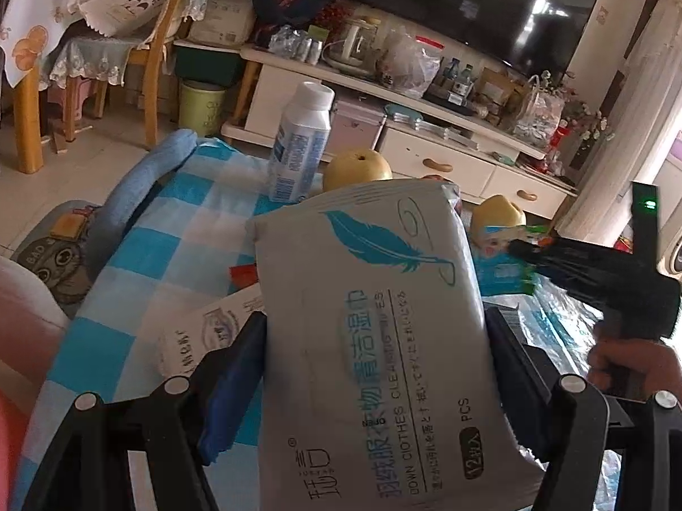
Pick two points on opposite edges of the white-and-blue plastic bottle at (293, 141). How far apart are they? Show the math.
True span ≈ 5.2 cm
Opposite edges: (276, 136), (323, 150)
Apparent span = √((323 − 276)² + (150 − 136)²) = 49 px
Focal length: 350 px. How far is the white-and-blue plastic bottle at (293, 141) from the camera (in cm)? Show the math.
Depth = focal length × true span ÷ apparent span = 350 × 5.2 ÷ 49 = 37.1 cm
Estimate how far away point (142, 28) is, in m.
0.878
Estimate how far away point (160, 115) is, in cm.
132.0
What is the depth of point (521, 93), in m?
1.522
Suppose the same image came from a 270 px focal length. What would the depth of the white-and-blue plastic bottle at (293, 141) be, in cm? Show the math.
Depth = focal length × true span ÷ apparent span = 270 × 5.2 ÷ 49 = 28.7 cm
